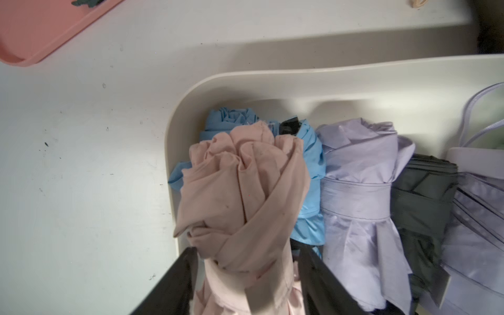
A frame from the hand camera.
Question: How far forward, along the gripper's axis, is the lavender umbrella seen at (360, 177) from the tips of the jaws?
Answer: 2.1 in

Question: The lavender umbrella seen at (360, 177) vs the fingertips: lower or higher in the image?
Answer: higher

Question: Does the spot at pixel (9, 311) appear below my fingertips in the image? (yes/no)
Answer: yes

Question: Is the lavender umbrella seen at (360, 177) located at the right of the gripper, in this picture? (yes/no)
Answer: yes

